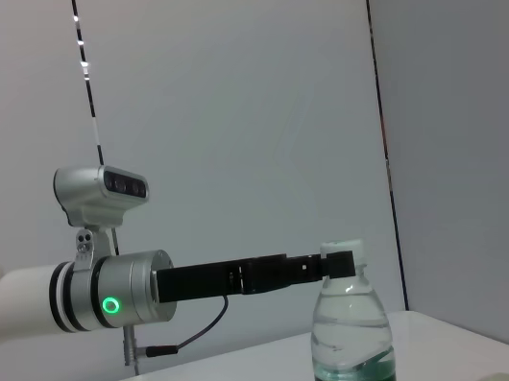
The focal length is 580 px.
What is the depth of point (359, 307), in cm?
42.2
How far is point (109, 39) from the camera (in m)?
0.765
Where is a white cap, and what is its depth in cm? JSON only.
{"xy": [347, 246], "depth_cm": 42.1}
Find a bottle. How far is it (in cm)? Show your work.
Location: (353, 362)
Opposite edges: (311, 343), (391, 335)
Size in pixels = √((391 - 311)² + (343 - 335)²) = 80 px
Real size ≈ 5.9 cm
Distance = focal length × real size / size in pixels = 580 × 5.9 / 80 = 42.8 cm
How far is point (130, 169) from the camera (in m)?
0.779
